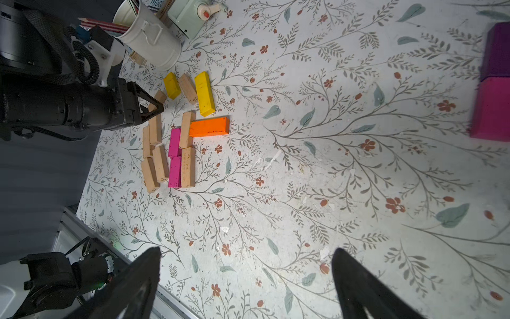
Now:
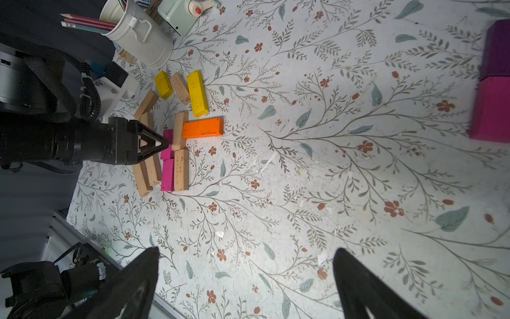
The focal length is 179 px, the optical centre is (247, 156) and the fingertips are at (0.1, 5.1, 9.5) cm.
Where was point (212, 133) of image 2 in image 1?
[218, 132]
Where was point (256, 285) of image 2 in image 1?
[260, 279]
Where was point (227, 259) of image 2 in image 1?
[232, 253]
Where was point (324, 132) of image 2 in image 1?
[327, 131]
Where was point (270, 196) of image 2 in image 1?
[274, 193]
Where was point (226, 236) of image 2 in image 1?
[231, 231]
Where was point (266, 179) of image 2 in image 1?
[270, 176]
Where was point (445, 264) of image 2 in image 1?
[446, 259]
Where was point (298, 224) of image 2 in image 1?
[301, 220]
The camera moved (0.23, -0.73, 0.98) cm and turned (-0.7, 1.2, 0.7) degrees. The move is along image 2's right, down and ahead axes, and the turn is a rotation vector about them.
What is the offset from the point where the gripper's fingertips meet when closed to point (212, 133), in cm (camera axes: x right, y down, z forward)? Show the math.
Same point in image 1: (218, 132)
Lens distortion: small
With the camera's turn undone = (218, 132) rotated by (0.7, -1.2, -0.7) degrees = (214, 130)
Shift in y = 130 - 133 = -3 px, too small to triangulate
Depth by eye: about 33.0 cm
Right of the camera: about -6.4 cm
Down from the camera: about -3.9 cm
From the fingertips = (right, down, depth) - fingertips = (-6.4, -3.9, 33.0) - (0.1, 5.1, 9.5) = (-6.5, -9.0, 23.5) cm
Would closing now pinch that exact spot? no
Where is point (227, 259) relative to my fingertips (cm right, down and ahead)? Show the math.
Same point in image 1: (232, 253)
Lens distortion: small
With the camera's turn undone = (232, 253) rotated by (0.7, -1.2, -0.7) degrees = (229, 251)
Shift in y = 251 - 259 = -8 px, too small to triangulate
Depth by eye: about 29.3 cm
Right of the camera: about -3.1 cm
Down from the camera: about 15.7 cm
From the fingertips = (right, down, depth) - fingertips = (-3.1, 15.7, 29.3) - (0.1, 5.1, 9.5) = (-3.2, 10.6, 19.8) cm
Would closing now pinch that exact spot? no
